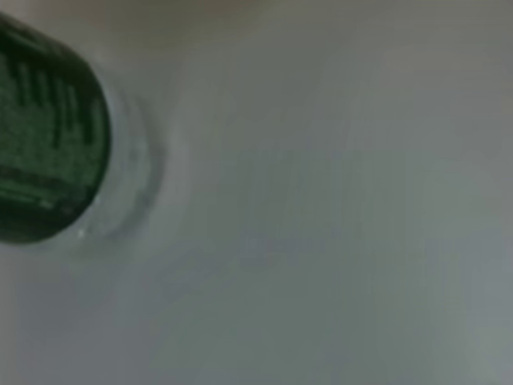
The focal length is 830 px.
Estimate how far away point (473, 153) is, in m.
0.22
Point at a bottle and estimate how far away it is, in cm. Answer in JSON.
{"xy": [17, 145], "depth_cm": 19.4}
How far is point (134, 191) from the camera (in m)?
0.24
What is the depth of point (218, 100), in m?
0.25
